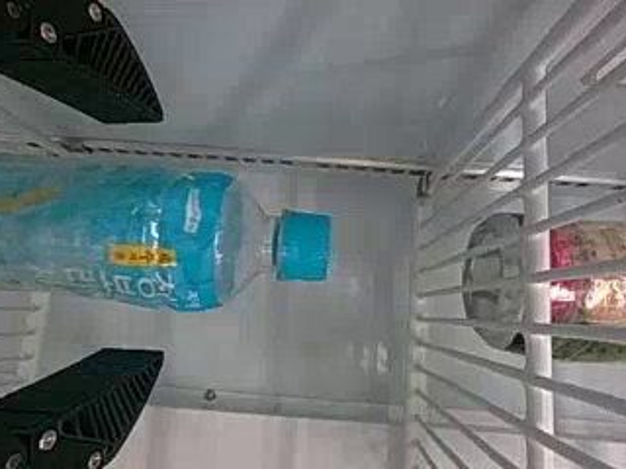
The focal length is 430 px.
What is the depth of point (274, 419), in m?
0.31
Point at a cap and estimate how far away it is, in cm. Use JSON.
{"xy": [304, 227], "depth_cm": 18.0}
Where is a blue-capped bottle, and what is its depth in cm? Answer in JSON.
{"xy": [157, 239], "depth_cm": 16.0}
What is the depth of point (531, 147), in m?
0.16
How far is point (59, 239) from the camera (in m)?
0.16
